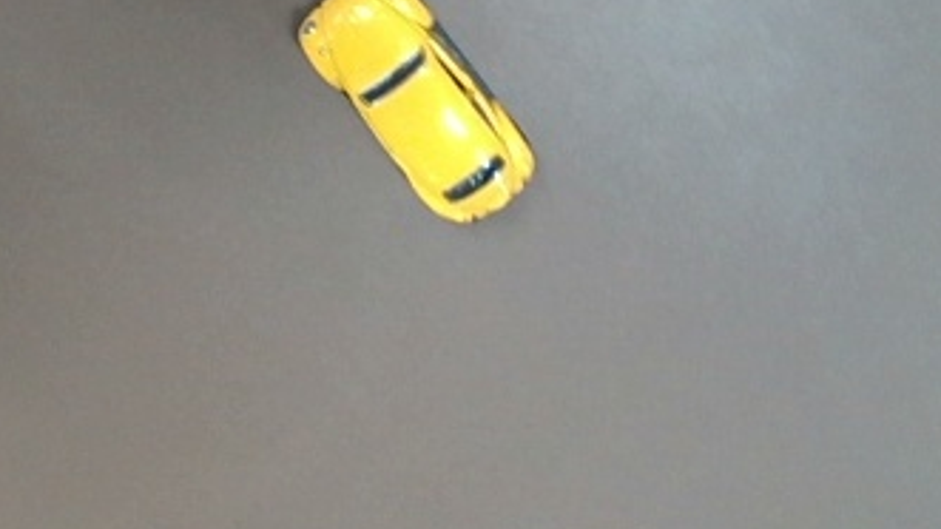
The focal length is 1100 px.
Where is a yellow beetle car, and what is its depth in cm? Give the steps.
Position in the image: (373, 38)
Edges: (377, 132), (465, 60)
Size in pixels = sqrt((465 - 377)^2 + (132 - 60)^2) = 114 px
Real size ≈ 4.2 cm
Depth = focal length * real size / size in pixels = 1100 * 4.2 / 114 = 40.5 cm
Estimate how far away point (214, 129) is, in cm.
43.6
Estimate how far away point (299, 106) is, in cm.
43.2
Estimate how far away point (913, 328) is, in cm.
43.7
